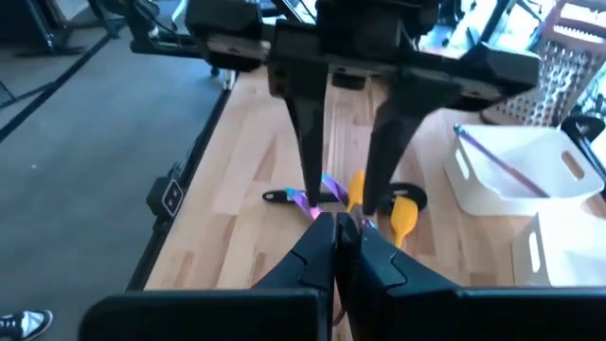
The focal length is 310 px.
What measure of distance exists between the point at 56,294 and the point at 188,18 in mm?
1501

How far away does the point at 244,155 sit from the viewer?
0.568m

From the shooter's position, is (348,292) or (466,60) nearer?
(348,292)

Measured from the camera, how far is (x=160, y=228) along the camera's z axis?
462 mm

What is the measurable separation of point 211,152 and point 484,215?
48.8 cm

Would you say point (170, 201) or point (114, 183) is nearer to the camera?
point (170, 201)

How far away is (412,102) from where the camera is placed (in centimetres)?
16.2

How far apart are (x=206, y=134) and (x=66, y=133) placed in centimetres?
166.9

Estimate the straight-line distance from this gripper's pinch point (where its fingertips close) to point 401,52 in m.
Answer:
0.103

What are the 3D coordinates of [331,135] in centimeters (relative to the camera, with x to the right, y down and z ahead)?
(4.5, -6.9, 61.4)

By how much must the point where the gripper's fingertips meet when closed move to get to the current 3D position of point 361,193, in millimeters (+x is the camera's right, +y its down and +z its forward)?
(72, 18, 380)

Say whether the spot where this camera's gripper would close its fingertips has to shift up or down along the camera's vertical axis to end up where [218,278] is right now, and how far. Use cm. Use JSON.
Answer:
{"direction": "down", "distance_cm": 13.0}

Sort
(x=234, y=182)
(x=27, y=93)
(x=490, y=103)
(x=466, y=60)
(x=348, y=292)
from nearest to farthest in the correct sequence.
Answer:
(x=348, y=292)
(x=466, y=60)
(x=490, y=103)
(x=234, y=182)
(x=27, y=93)

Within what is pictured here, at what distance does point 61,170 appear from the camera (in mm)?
1576

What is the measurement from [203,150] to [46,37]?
263.8 cm

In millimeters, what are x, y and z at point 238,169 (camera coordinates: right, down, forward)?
(-126, -3, 547)

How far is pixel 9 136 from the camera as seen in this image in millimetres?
1715

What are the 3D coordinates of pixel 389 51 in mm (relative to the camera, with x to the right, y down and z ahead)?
(40, -59, 153)

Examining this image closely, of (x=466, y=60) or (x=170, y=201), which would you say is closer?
(x=466, y=60)

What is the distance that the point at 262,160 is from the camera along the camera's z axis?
22.17 inches

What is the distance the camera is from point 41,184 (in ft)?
4.966

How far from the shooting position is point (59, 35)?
96.04 inches

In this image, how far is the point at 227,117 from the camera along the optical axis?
0.634 meters

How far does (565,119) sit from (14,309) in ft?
6.023

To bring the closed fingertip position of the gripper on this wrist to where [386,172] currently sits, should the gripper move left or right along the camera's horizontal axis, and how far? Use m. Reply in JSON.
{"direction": "right", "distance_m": 0.032}

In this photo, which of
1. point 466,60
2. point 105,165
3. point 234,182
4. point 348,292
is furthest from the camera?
point 105,165

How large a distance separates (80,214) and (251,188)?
4.338 feet
